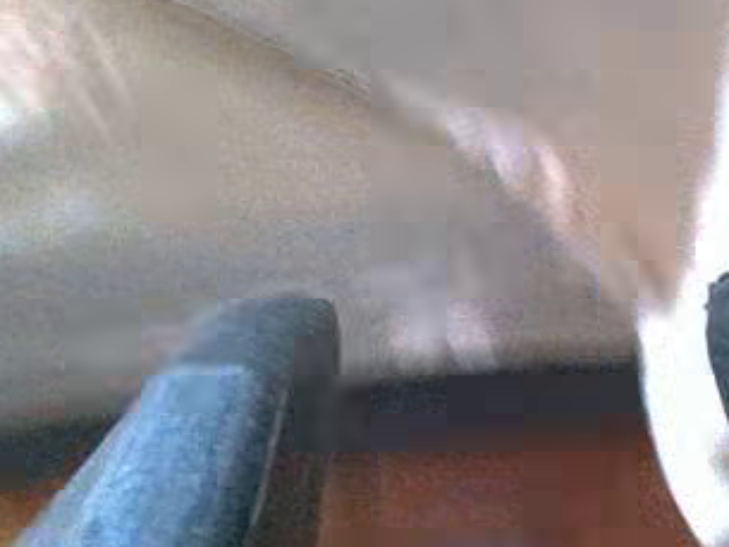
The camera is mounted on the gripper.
(1) Please identify which of the point at (541, 137) and the point at (106, 1) is nearest the camera.
Solution: The point at (541, 137).
(2) How far back from the lens is the point at (529, 292)?
Solution: 13.7 inches.
(3) distance from the point at (276, 223) to the point at (541, 137)?
Solution: 4.1 inches.
(4) Taking depth into account, what's the distance between the point at (206, 37) and the point at (106, 1)?
Solution: 1.3 inches.
(5) Would you say the point at (450, 63) or the point at (276, 223) is farther from the camera?
Solution: The point at (276, 223).
(6) Give the 3D distance separating the point at (450, 63) and the point at (529, 292).
Solution: 4.6 inches.
